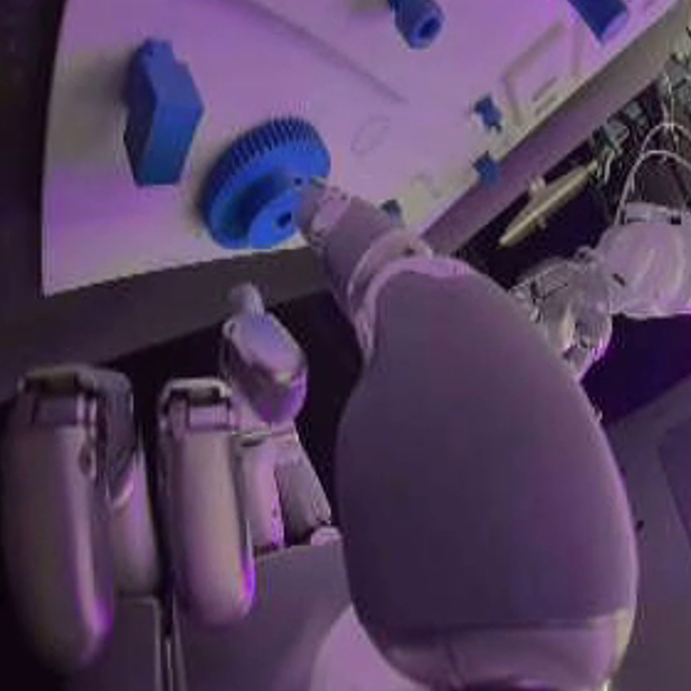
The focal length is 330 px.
camera depth of the surface at 164,248 ... 14.5 cm.
spatial distance the surface at 220,107 to the surface at 396,87 ... 8.6 cm.
depth to the surface at 220,107 ... 9.7 cm.
camera-to-surface at 307,146 distance ... 12.5 cm.
distance from camera to the surface at 257,6 ... 7.2 cm.
the surface at 164,248 to the surface at 275,161 straight line ... 6.8 cm.
estimated depth of the surface at 208,136 ... 10.5 cm.
